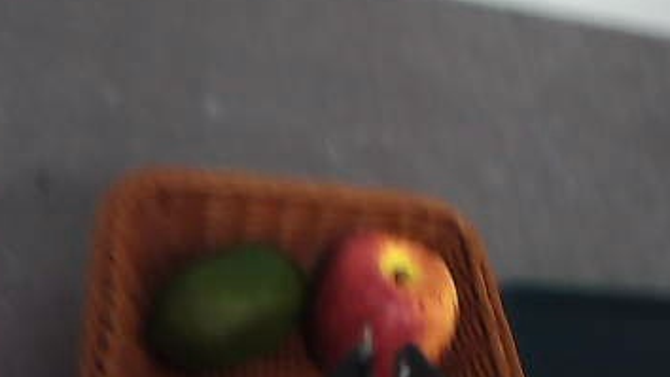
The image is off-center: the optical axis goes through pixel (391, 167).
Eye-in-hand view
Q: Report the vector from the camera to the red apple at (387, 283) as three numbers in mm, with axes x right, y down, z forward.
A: (-2, 54, 401)
